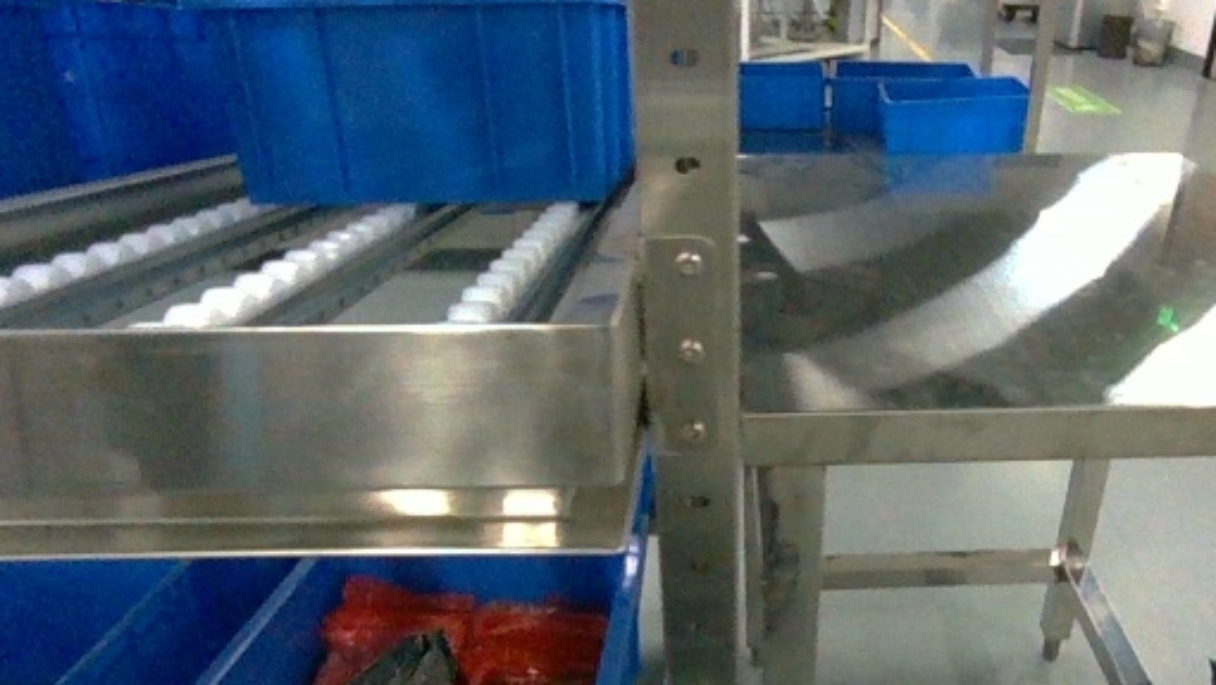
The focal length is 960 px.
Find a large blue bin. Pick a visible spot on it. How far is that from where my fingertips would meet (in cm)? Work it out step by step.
Where the fingertips would meet: at (826, 660), depth ≈ 10.1 cm
Large blue bin: at (525, 75), depth ≈ 76.4 cm
Ahead = object depth − fingertip depth = 76.4 − 10.1 = 66.3 cm
Right of the fingertips ≈ -18.2 cm
Down from the fingertips ≈ -32.0 cm
Total distance = √(ahead² + right² + down²) = √(66.3² + (-18.2)² + (-32.0)²) = 75.8 cm
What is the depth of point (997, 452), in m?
0.591
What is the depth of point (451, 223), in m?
0.844
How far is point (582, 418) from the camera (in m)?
0.376
